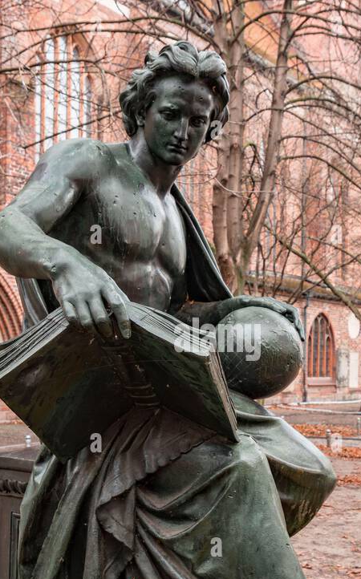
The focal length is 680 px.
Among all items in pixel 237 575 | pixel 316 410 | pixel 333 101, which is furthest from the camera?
pixel 316 410

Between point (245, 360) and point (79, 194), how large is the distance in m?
0.68

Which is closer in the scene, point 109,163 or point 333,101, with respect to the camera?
point 109,163

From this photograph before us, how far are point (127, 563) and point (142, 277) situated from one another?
33.2 inches

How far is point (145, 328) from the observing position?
156cm

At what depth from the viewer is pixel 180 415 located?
6.03 feet

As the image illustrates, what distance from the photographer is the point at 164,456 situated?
1801 mm

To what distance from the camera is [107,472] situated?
186 cm

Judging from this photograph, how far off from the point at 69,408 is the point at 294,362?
64 cm

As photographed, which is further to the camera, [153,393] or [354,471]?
[354,471]

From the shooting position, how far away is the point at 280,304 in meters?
2.06

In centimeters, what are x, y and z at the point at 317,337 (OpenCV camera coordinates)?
(661, 231, 3263)

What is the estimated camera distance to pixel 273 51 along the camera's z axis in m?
33.4

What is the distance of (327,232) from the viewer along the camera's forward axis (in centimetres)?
1759

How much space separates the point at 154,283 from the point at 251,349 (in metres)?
0.41

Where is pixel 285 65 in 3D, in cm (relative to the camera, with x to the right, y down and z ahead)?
(156, -325, 1042)

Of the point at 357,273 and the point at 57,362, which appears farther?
the point at 357,273

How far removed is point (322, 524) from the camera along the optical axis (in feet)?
22.9

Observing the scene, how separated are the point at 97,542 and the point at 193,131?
3.96 ft

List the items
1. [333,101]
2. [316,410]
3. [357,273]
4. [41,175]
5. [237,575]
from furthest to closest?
[357,273]
[316,410]
[333,101]
[41,175]
[237,575]

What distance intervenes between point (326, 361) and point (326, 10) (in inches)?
1011

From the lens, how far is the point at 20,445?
484 inches

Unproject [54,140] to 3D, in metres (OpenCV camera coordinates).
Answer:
(-3.09, -3.61, 17.60)
